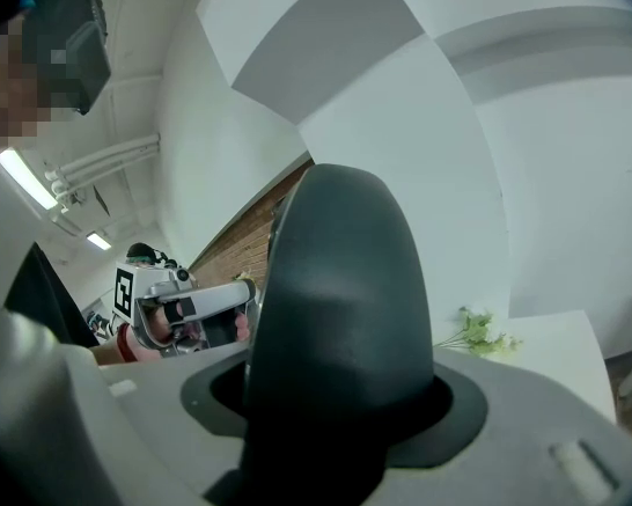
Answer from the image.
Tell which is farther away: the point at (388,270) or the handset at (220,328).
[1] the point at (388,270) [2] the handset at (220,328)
[2]
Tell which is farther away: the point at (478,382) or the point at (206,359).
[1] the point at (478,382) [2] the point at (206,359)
[2]
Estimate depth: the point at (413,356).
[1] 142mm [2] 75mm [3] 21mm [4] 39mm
[2]
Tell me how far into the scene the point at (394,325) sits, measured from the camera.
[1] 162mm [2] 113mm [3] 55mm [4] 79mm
[4]
